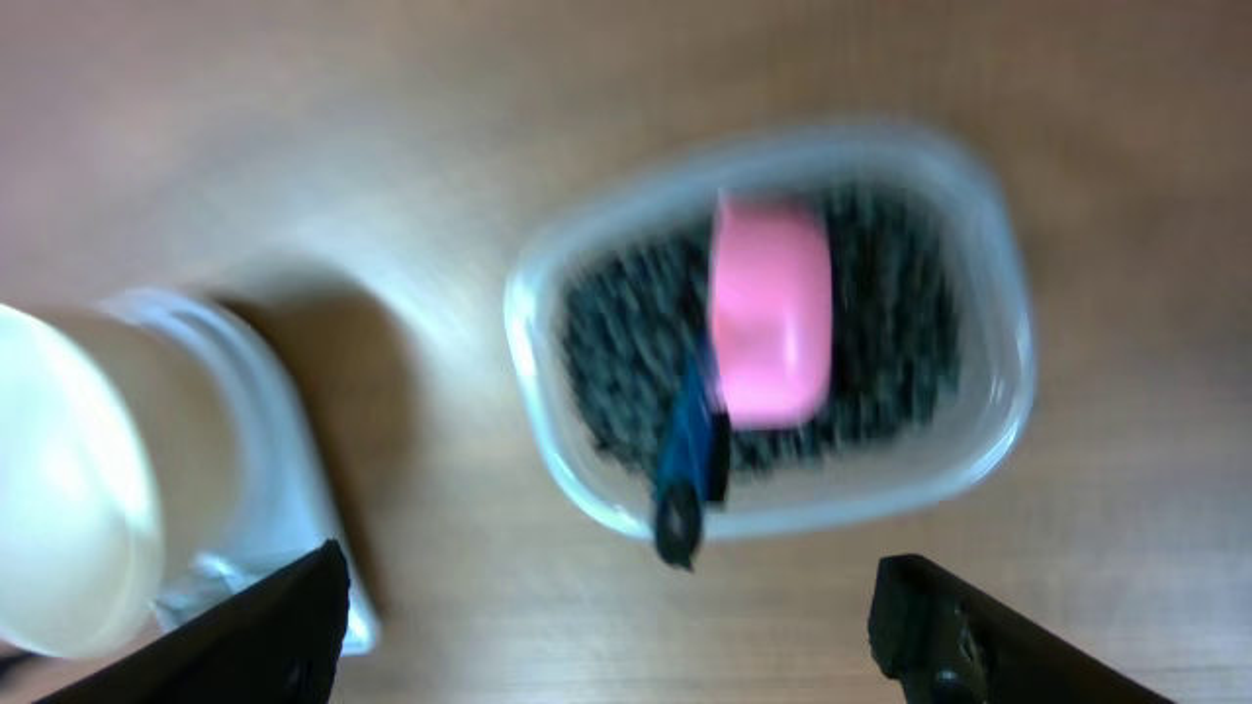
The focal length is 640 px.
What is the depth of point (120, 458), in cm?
26.4
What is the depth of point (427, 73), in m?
0.306
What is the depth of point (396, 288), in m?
0.330
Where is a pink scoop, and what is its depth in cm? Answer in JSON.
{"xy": [771, 306], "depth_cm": 19.0}
